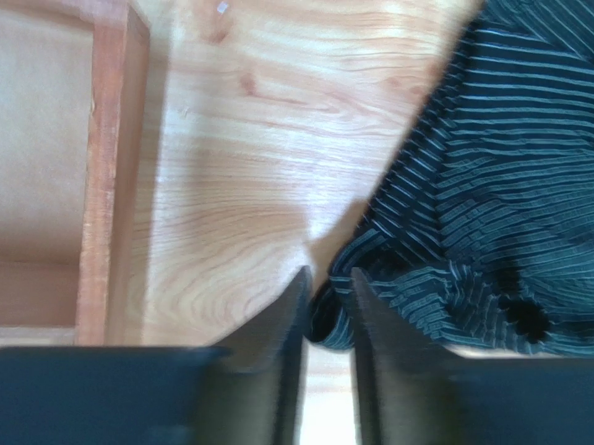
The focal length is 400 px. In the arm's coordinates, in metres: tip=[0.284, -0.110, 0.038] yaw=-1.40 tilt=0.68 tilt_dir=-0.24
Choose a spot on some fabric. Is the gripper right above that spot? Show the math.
Fabric: pixel (539, 230)
Spot straight below the gripper: (307, 250)
Gap right in the image ~ 0.123 m
Gap up in the image ~ 0.002 m
Image right, in the arm's axes = (cos(yaw), sin(yaw)) = (cos(-1.40), sin(-1.40)) = (0.170, -0.985)
Image up, in the arm's axes = (-sin(yaw), cos(yaw)) = (0.985, 0.170)
Move = gap right * image right + gap up * image up = 0.123 * (0.170, -0.985) + 0.002 * (0.985, 0.170) = (0.023, -0.121) m
New position = tip + move = (0.284, -0.110) + (0.023, -0.121) = (0.307, -0.231) m
Distance to move = sqrt(0.023**2 + (-0.121)**2) = 0.123 m
Lined up (within 0.02 m)? 0.123 >= 0.02, so no
